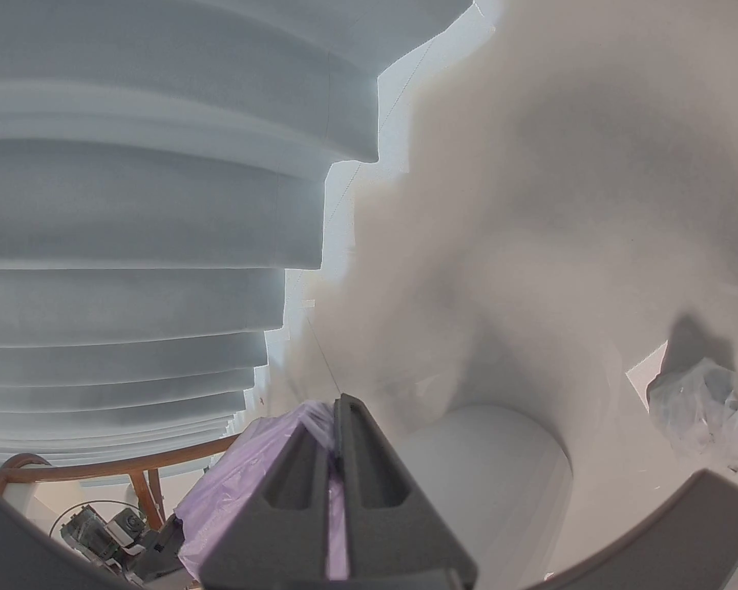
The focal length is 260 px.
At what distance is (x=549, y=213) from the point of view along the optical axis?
215 mm

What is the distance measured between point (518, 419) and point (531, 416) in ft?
0.05

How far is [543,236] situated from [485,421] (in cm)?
18.7

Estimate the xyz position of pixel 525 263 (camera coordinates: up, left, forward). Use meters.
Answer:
(0.028, -0.152, 0.238)

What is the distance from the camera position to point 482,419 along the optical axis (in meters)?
0.25

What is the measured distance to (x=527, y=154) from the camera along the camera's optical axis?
0.718 ft

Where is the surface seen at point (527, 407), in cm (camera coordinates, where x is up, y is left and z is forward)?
(-11.6, -16.2, 24.2)

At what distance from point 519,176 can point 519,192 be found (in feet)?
0.05

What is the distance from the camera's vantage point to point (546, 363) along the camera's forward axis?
8.98 inches

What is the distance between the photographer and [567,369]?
0.699ft

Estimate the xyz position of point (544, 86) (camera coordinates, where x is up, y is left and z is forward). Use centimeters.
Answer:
(19.7, -17.9, 18.8)

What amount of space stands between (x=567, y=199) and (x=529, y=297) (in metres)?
0.10

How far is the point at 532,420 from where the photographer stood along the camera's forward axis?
0.775 feet

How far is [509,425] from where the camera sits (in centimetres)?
23.1

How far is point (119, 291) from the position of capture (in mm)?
338

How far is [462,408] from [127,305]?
1.768 feet

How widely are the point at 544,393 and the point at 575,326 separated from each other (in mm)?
72

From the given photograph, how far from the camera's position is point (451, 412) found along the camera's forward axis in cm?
31.2
